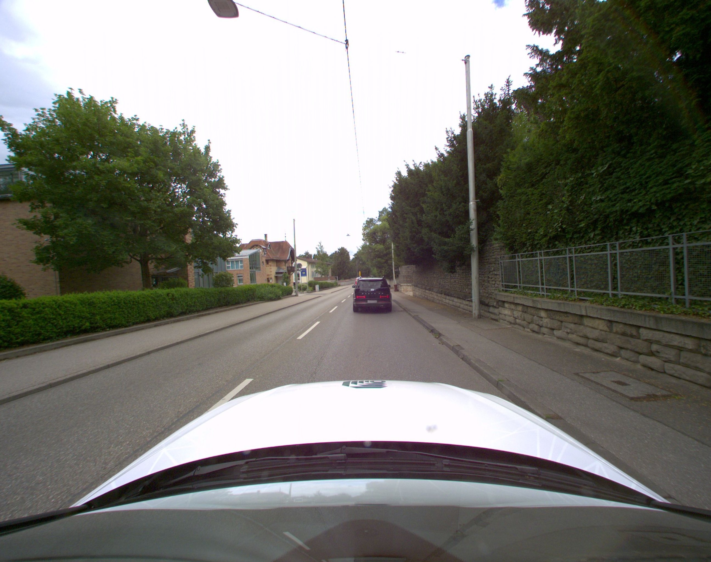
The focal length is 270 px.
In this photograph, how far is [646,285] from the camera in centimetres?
395

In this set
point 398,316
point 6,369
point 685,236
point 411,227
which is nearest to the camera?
point 685,236

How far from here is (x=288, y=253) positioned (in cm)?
5761

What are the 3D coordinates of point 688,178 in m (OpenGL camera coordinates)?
(3.93, 1.19, -3.18)

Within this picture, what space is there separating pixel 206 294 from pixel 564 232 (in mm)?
15653

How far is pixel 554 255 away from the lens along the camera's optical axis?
218 inches

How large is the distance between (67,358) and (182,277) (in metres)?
16.8

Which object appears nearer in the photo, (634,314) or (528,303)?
(634,314)

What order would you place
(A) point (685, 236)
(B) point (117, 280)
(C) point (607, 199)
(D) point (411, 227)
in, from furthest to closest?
1. (B) point (117, 280)
2. (D) point (411, 227)
3. (C) point (607, 199)
4. (A) point (685, 236)

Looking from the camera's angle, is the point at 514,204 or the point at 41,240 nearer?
the point at 514,204

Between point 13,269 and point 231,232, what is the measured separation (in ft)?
35.2

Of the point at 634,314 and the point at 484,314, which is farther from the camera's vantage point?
the point at 484,314

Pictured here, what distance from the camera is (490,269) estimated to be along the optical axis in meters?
8.68

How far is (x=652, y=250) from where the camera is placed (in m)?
3.74

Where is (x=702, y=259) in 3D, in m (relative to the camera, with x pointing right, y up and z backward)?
(4.21, 0.24, -3.27)

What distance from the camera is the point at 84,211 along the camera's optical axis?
40.4ft

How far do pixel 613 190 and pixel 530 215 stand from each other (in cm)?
220

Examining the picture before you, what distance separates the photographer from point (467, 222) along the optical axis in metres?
8.43

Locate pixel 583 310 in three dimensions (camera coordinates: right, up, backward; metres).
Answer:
(3.92, -0.54, -4.67)

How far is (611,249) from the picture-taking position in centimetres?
428

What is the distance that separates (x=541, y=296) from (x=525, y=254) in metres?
1.37

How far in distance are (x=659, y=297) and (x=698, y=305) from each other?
0.50m

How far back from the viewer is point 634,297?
406 centimetres
